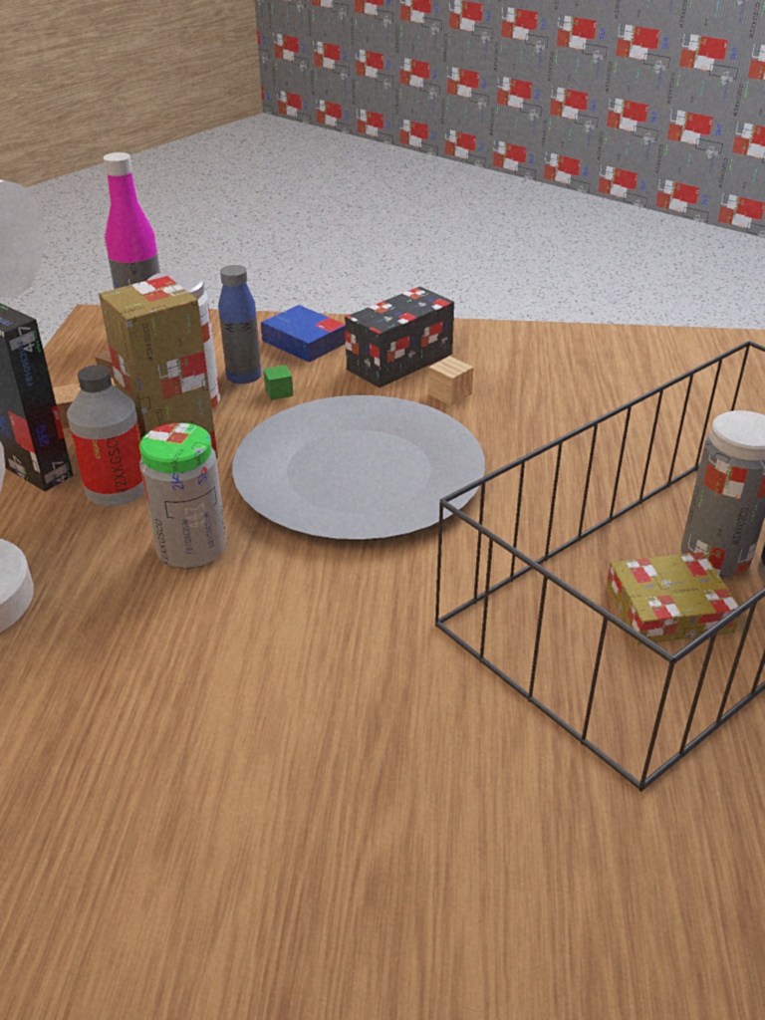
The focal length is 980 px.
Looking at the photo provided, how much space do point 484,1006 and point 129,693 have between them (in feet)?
1.190

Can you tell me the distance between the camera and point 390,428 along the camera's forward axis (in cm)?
108.8

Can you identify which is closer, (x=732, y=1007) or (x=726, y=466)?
(x=732, y=1007)

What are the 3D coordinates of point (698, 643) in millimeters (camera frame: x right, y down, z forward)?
(206, 87, 642)

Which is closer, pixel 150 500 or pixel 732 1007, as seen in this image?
pixel 732 1007

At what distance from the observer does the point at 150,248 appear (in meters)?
1.189

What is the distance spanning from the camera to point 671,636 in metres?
0.829

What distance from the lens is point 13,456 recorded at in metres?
1.012

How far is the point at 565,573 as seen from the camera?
0.903 m

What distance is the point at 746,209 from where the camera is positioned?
128.84 inches

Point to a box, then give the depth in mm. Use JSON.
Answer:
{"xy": [159, 354], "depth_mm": 947}

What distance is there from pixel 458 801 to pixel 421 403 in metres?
0.548

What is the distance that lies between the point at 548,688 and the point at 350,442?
15.41 inches

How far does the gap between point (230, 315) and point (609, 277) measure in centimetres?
215.9

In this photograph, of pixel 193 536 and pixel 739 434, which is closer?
pixel 739 434

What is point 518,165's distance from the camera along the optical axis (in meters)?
3.749

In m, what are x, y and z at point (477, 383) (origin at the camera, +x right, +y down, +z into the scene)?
(0.114, -0.151, 1.177)

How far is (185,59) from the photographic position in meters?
4.033
